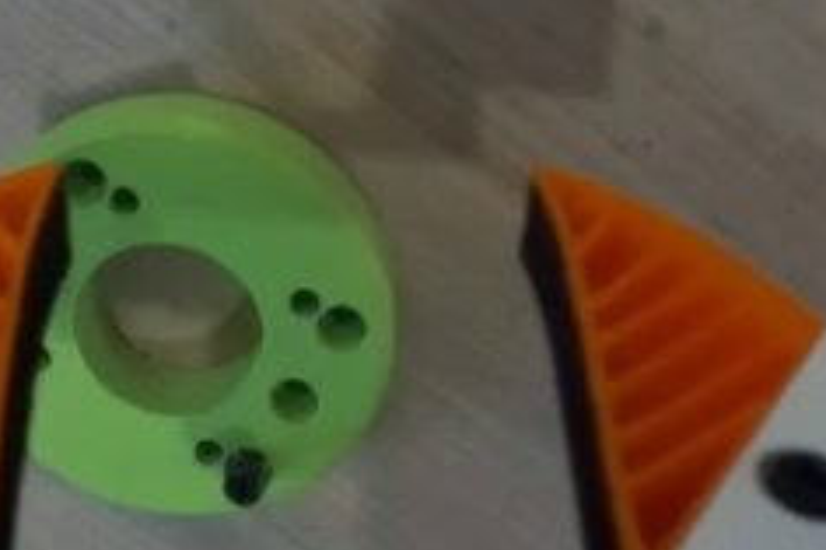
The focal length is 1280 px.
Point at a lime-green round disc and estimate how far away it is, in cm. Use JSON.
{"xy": [190, 176], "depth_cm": 24.8}
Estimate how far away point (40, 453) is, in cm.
27.2
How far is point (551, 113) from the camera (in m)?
0.26
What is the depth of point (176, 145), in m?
0.25
